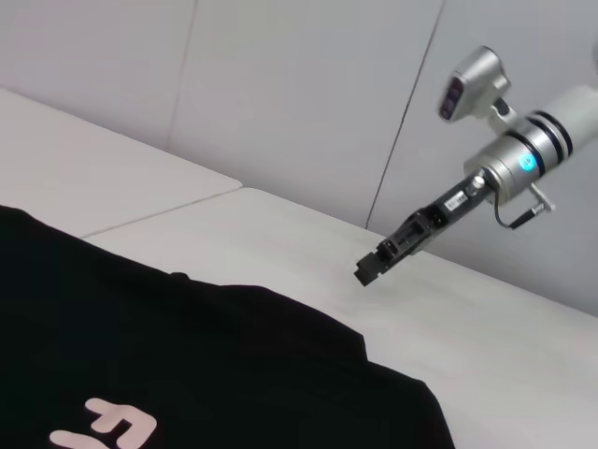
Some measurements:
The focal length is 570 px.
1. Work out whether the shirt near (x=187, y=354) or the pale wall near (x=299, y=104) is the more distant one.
the pale wall
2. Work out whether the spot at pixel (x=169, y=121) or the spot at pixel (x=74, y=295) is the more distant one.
the spot at pixel (x=169, y=121)
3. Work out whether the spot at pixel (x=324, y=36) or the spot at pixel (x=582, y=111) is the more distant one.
the spot at pixel (x=324, y=36)
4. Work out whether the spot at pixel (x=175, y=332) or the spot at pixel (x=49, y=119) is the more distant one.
the spot at pixel (x=49, y=119)
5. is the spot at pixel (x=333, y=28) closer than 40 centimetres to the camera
nope
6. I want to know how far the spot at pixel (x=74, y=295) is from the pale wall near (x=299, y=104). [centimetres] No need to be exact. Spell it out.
fifty centimetres
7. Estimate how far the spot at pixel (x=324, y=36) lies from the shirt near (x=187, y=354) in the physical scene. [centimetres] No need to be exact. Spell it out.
fifty-five centimetres
